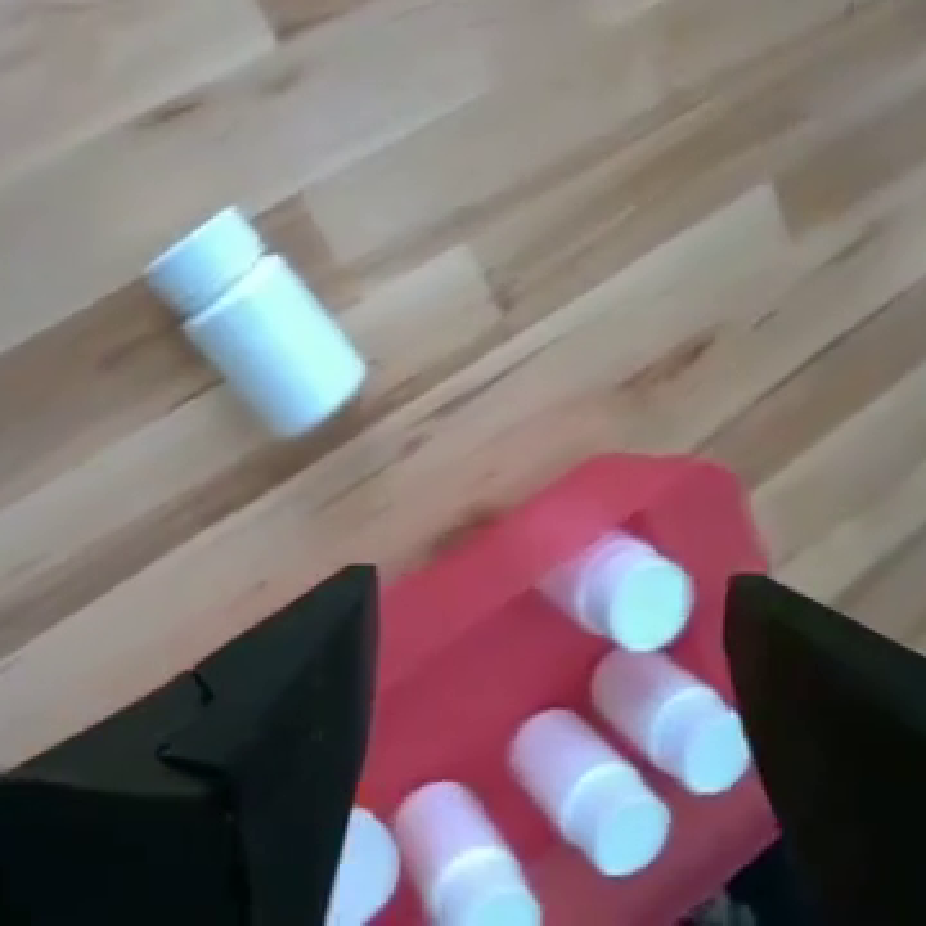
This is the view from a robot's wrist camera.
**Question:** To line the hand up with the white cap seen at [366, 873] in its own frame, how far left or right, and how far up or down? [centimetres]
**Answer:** The in-plane displacement from the gripper axis to the white cap seen at [366, 873] amounts to 5.4 cm to the left and 17.8 cm down.

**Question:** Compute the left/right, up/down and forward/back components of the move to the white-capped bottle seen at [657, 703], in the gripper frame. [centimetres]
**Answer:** It's 6.1 cm to the right, 15.9 cm down and 20.4 cm forward in the gripper's frame.

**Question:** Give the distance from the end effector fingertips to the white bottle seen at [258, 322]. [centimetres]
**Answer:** Estimated at 18.7 cm.

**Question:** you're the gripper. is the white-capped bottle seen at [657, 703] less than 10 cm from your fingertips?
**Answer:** No

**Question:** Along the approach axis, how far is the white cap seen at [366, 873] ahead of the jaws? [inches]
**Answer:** The white cap seen at [366, 873]: 5.1 in.

